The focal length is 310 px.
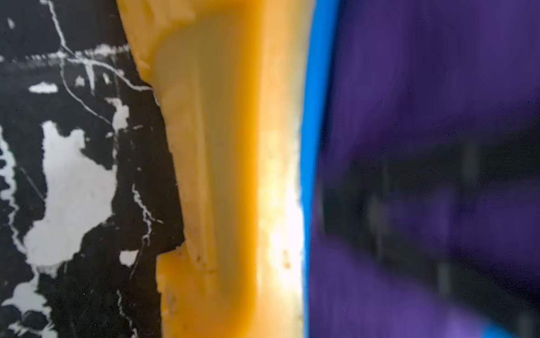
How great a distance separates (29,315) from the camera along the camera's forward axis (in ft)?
0.268

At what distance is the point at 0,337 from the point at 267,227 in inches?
3.40

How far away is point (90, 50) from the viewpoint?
94 mm

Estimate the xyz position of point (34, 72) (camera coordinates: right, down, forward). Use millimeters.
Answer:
(-70, -27, 85)

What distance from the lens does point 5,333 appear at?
0.078 m

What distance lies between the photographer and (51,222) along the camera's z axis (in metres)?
0.086

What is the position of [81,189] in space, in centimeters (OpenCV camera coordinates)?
(-6.0, 0.6, 9.1)

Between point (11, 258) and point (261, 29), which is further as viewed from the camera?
point (11, 258)

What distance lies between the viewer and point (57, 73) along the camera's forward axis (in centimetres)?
8.8

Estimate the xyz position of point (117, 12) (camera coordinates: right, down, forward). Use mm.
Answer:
(-50, -47, 99)

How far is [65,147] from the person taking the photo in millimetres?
89

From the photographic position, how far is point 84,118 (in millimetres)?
92

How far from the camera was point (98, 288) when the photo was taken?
0.093 meters

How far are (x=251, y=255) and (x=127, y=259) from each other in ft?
0.190

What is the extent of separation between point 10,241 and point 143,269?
40 millimetres

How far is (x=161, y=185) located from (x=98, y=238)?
27mm

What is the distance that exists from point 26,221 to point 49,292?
0.022 m

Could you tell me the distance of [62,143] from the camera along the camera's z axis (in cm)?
8.8

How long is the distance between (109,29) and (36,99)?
3.1 centimetres
